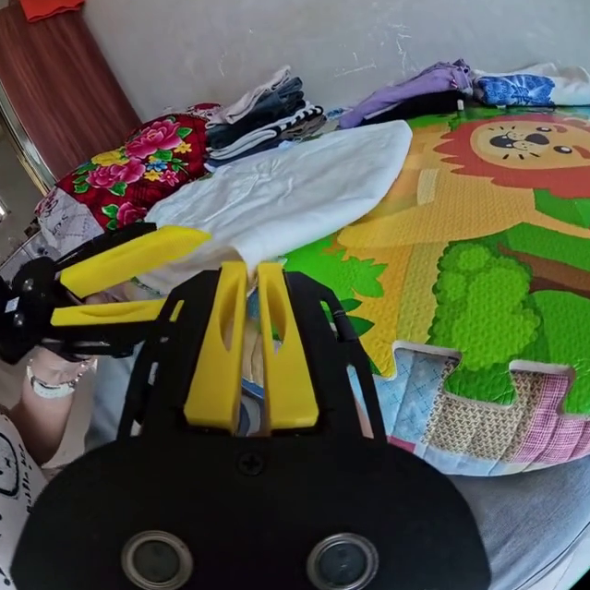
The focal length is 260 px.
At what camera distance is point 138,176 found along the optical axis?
92.3 centimetres

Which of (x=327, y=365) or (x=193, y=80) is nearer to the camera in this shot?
(x=327, y=365)

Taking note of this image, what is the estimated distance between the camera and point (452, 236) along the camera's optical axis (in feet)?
0.90

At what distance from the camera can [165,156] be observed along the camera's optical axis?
1024 millimetres

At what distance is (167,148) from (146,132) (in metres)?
0.28

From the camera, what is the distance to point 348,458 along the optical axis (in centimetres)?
5.2

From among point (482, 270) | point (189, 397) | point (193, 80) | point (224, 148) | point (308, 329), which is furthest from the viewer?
point (193, 80)

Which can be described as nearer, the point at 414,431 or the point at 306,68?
the point at 414,431

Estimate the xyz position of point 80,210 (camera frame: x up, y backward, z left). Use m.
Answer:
(0.333, -0.790, 0.876)

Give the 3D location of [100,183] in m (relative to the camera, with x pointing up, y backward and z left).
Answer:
(0.488, -0.874, 0.866)

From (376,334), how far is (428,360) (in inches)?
2.10

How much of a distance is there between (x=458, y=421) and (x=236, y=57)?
1691mm

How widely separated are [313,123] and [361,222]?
0.91 m

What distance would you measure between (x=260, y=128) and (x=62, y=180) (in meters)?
1.10

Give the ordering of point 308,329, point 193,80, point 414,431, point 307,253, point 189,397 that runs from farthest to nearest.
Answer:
point 193,80, point 307,253, point 414,431, point 308,329, point 189,397

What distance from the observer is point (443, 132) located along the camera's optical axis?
0.50 m

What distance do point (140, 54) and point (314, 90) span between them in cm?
135.0

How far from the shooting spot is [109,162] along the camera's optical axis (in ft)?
3.24

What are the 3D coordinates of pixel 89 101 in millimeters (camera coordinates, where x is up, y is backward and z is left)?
(1422, -1159, 1491)

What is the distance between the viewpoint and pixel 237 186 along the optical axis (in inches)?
23.54

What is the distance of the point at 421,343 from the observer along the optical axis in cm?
21.2

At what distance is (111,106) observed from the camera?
1.32 metres

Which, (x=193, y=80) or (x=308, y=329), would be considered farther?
(x=193, y=80)
